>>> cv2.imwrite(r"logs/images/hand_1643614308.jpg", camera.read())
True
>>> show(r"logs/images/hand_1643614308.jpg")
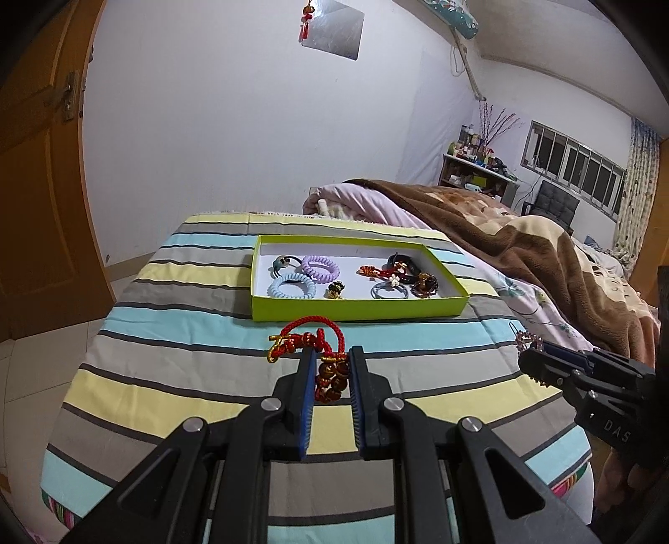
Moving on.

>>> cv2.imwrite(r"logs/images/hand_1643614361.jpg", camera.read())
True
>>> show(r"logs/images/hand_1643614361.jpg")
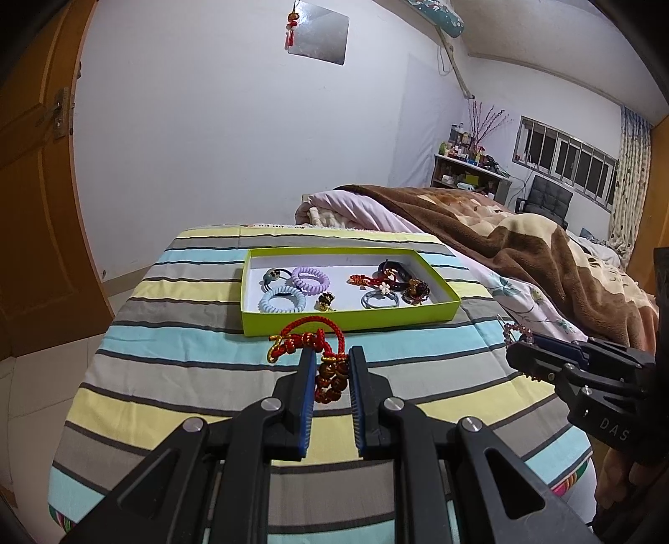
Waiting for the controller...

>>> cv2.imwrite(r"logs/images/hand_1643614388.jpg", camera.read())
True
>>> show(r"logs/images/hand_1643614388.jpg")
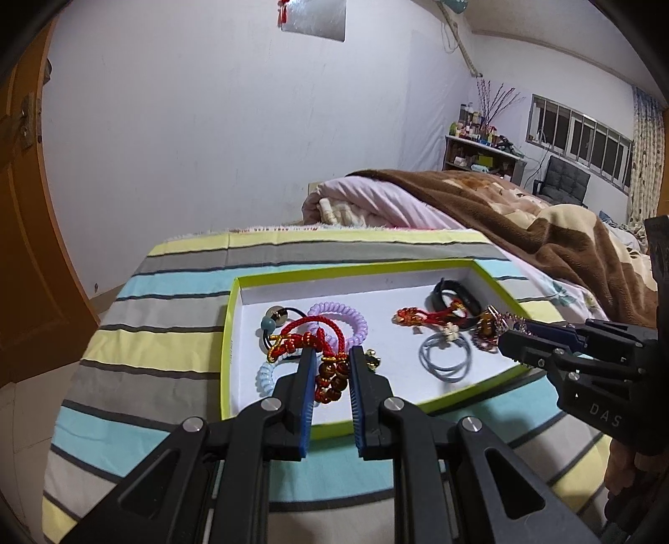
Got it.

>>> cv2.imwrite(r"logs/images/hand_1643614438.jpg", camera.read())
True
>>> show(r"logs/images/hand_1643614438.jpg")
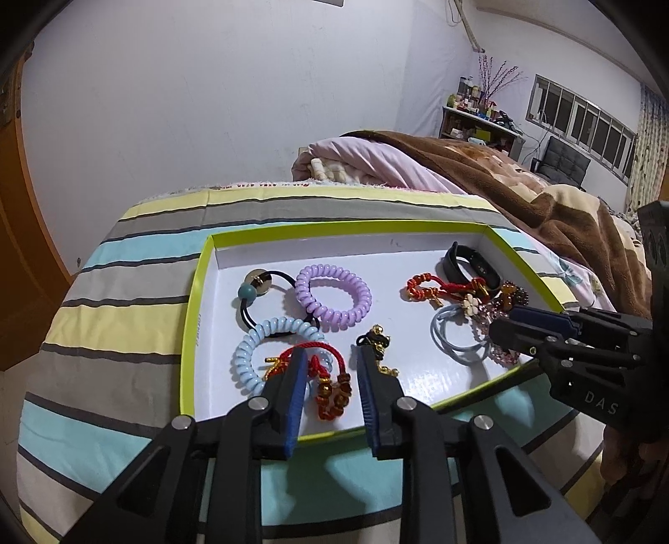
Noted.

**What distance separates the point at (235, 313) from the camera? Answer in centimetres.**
16.7

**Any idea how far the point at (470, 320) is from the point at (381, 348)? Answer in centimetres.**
8.8

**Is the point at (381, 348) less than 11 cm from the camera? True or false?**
False.

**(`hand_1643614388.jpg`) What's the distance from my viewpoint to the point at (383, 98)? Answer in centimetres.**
130.7

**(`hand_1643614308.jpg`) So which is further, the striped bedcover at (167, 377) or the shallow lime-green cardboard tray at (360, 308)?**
shallow lime-green cardboard tray

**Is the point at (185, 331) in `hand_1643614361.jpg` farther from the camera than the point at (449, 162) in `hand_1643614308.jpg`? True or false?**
False.

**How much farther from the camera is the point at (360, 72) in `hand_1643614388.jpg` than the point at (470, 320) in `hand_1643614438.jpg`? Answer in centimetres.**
92.5

